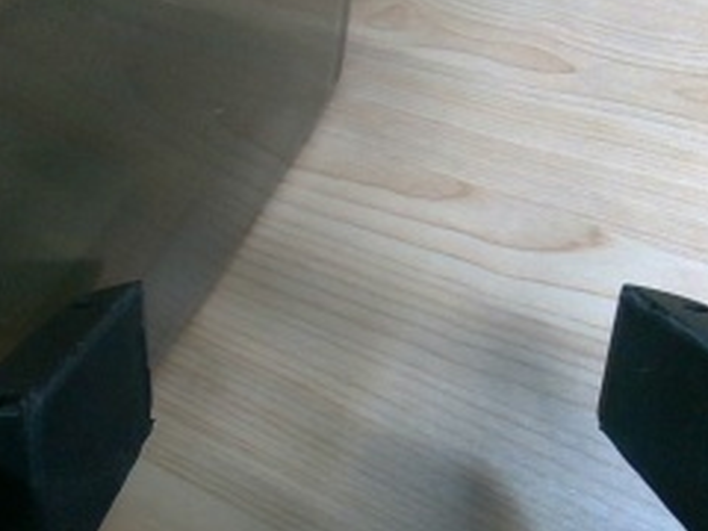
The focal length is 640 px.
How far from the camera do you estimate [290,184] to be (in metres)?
0.166

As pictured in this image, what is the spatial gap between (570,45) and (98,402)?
0.580 ft

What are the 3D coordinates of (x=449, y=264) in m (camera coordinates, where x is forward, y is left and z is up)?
(0.154, -0.022, 0.000)

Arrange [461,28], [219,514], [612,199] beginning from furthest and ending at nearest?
1. [461,28]
2. [612,199]
3. [219,514]

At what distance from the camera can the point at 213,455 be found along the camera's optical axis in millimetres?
126

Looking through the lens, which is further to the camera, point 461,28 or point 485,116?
point 461,28

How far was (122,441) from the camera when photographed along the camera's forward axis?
0.278ft

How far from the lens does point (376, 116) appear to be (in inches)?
7.15

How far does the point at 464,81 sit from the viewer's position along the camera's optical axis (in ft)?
0.625

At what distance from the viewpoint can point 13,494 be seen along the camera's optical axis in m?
0.064

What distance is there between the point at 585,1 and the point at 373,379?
0.150 meters

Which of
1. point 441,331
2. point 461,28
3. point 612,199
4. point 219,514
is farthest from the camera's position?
point 461,28

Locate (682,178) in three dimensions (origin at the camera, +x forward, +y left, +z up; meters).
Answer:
(0.170, -0.084, 0.022)

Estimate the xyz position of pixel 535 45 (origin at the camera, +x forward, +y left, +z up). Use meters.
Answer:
(0.200, -0.054, 0.066)

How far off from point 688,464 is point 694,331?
0.017m

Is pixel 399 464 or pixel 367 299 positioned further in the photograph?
pixel 367 299

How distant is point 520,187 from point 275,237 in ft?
0.209

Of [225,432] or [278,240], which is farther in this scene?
[278,240]

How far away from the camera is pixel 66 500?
0.226 feet

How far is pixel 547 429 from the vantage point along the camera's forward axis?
13.1cm

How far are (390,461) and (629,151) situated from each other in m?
0.107

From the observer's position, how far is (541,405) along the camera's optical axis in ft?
0.439

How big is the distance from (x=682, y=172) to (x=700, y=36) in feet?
0.192
